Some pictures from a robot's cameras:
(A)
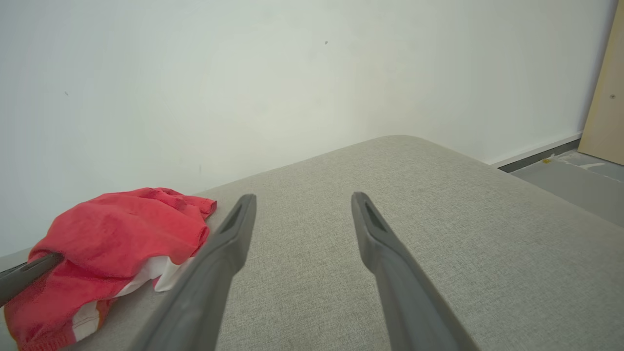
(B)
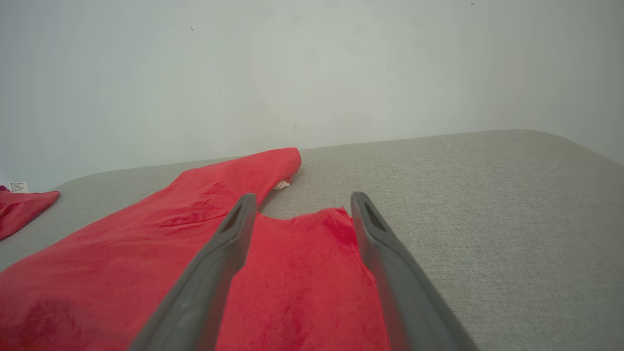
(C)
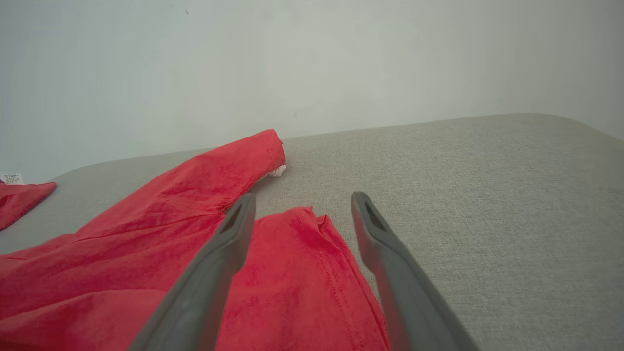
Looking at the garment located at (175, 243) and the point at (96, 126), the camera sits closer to the garment located at (175, 243).
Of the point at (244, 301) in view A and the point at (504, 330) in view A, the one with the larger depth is the point at (244, 301) in view A.
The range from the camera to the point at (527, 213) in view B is 22.6 centimetres.
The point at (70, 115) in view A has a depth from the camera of 50.1 centimetres.
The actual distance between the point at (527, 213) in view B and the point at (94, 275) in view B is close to 39.0 centimetres.
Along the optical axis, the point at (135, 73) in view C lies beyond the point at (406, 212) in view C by 35.2 centimetres.
